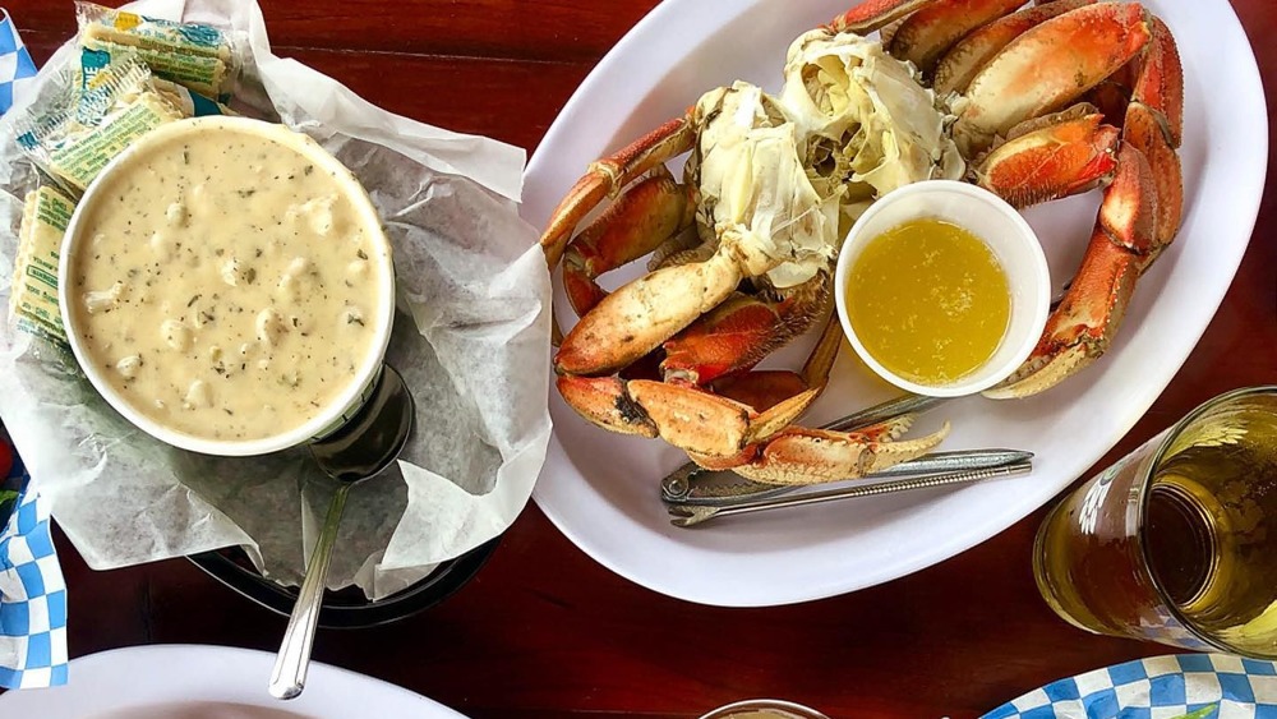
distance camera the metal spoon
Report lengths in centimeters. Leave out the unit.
64.4
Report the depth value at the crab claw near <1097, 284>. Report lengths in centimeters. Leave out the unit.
65.5
